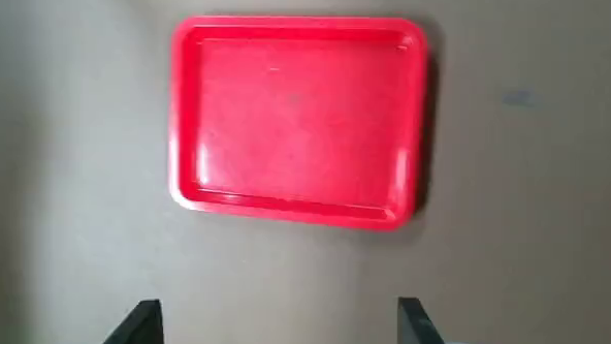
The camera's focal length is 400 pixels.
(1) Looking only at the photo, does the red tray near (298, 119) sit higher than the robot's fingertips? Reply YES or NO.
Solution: YES
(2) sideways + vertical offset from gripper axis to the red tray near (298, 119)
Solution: left 0.1 cm, up 6.7 cm
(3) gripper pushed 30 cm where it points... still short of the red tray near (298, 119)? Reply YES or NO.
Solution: YES
